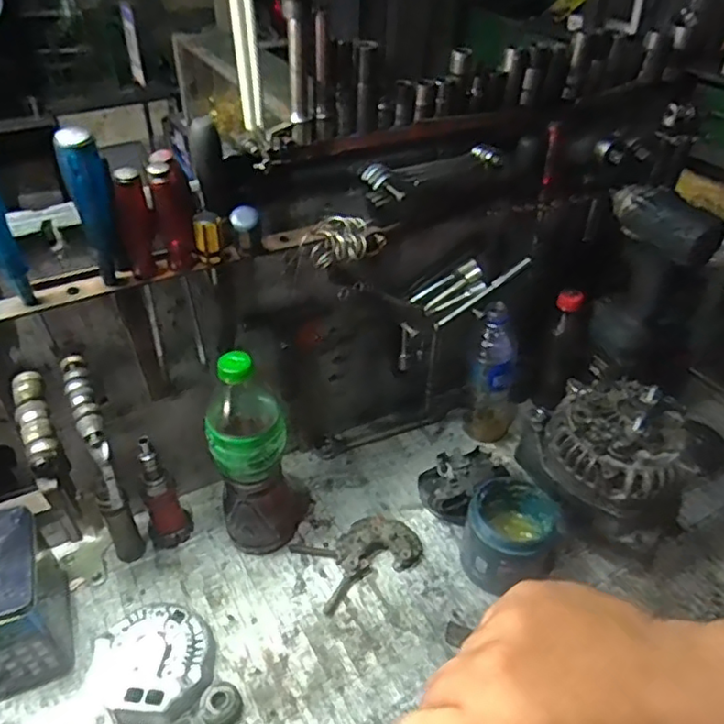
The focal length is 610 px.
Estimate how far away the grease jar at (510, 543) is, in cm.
68.7
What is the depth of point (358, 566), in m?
0.69
